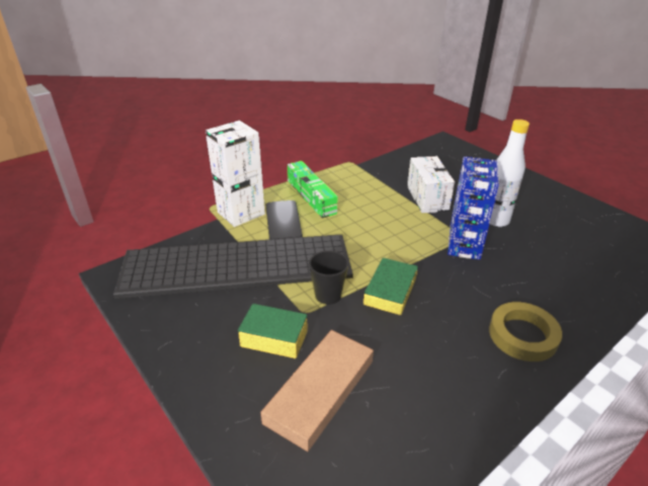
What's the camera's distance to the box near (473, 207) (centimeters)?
93.1
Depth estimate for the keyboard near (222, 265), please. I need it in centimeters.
95.3
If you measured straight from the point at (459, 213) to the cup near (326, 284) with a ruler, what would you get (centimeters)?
30.0
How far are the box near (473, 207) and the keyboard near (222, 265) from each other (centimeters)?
49.0
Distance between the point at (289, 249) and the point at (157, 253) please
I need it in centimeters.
25.6
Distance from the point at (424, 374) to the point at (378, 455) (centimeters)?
15.8
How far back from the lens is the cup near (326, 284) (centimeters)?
85.4
